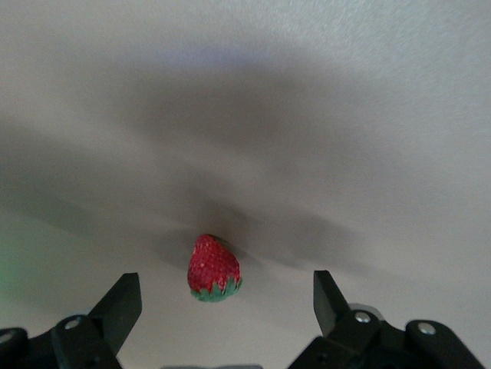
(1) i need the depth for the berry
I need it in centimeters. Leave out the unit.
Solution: 16.1
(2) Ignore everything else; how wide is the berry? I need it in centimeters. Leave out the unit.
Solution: 2.9
